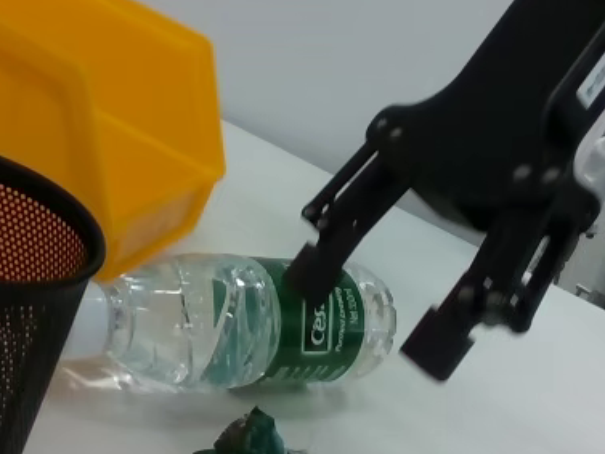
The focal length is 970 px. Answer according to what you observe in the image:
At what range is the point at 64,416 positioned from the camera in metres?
0.378

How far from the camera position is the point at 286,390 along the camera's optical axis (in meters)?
0.469

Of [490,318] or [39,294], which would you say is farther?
[490,318]

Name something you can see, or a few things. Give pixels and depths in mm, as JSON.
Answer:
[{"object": "bottle", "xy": [246, 336], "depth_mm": 415}]

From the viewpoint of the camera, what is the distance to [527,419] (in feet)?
1.824

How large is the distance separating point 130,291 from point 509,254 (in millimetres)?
154

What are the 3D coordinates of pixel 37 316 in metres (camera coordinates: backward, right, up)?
(-0.261, -0.072, -0.024)

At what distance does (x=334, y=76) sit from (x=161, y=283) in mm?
453

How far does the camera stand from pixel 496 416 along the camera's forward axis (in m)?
0.544

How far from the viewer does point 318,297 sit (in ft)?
1.295

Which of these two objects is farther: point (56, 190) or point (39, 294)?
point (56, 190)

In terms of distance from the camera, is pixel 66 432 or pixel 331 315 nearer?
pixel 66 432

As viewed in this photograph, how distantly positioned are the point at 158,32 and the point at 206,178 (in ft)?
0.263

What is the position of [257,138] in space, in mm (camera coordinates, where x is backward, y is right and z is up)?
(-831, -38, 75)

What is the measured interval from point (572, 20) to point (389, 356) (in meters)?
0.261

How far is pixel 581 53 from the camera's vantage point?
331mm

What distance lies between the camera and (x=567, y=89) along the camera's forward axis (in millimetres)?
332

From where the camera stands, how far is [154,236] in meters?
0.487
